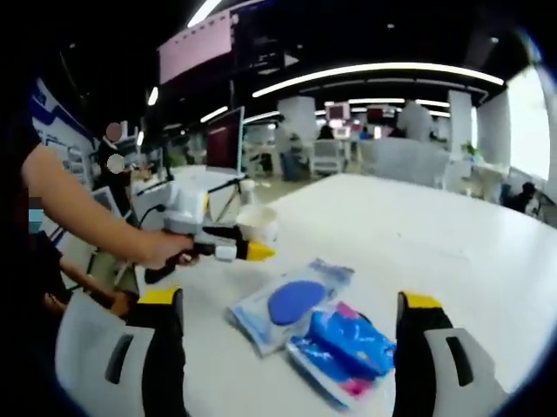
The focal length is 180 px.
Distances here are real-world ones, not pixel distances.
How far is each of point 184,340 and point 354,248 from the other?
1.357 feet

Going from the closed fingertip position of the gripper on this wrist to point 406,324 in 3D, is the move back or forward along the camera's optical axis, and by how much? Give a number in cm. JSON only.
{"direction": "back", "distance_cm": 6.9}

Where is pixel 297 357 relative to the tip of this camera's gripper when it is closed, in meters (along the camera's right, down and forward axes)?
(0.001, 0.129, 0.050)

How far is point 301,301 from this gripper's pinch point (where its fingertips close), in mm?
185

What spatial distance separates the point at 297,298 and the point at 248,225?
0.490 feet

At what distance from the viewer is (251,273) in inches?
14.98

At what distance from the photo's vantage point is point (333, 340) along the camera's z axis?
0.174 meters

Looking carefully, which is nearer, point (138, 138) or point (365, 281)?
point (365, 281)

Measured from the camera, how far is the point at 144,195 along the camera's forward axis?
1.268 m

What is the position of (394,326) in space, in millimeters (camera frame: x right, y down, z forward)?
(170, 182, 212)

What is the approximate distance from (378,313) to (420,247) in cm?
24.2

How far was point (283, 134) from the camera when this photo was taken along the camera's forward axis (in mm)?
3599

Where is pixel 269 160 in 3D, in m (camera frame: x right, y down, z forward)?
(-0.433, -1.251, 4.409)

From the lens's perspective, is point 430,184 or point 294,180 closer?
point 430,184

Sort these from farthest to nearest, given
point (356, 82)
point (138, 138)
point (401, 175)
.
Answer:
point (356, 82) → point (138, 138) → point (401, 175)

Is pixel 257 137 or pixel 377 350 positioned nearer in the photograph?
pixel 377 350

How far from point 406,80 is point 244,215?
5514 millimetres

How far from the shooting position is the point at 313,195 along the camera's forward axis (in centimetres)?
79.7

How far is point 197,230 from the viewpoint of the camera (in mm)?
249

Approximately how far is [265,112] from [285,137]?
2.216 meters

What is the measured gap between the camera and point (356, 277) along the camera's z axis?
1.092 ft

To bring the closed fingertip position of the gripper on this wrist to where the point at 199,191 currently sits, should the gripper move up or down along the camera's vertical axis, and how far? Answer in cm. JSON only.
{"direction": "up", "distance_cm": 8.5}

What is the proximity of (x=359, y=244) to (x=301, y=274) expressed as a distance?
17.6 cm

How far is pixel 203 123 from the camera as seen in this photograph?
465.2 centimetres

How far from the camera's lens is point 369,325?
0.197 metres

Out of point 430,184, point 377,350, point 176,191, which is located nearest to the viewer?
point 377,350

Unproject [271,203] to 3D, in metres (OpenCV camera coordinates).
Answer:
(-0.065, -0.030, 0.757)
